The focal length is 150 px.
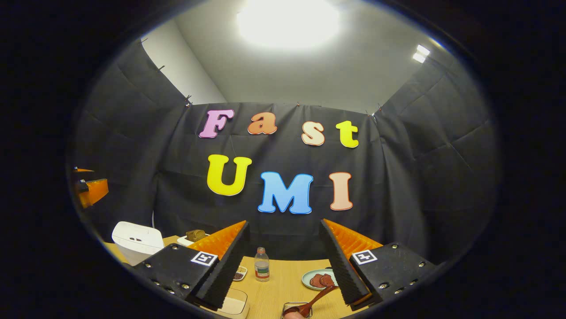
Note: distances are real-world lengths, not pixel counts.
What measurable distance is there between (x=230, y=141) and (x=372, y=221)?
1.217 metres

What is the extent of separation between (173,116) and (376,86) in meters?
2.769

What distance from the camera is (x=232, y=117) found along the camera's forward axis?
3.568 feet

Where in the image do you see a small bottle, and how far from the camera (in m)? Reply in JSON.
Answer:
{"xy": [261, 265], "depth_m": 0.404}

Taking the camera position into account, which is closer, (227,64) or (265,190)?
(265,190)

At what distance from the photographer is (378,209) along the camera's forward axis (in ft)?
2.496

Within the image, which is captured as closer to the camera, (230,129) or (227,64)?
(230,129)

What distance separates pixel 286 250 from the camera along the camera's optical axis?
76.5 cm

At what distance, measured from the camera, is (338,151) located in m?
0.984

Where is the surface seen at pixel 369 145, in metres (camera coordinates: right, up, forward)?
(0.672, 0.142, 0.966)

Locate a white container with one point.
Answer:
(232, 303)

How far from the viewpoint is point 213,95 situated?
2124 millimetres

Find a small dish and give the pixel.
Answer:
(240,272)

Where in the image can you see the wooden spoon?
[316,299]

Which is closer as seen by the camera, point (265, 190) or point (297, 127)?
point (265, 190)

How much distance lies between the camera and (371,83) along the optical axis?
1.577 m

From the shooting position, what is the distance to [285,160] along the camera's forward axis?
0.976m

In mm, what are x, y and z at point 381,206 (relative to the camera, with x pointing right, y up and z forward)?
(662, -346, 758)

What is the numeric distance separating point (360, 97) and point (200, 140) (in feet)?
8.048

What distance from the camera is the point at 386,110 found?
88.5 centimetres

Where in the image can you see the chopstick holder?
[296,311]

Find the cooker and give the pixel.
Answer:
(137, 241)

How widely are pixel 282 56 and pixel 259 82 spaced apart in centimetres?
72.0
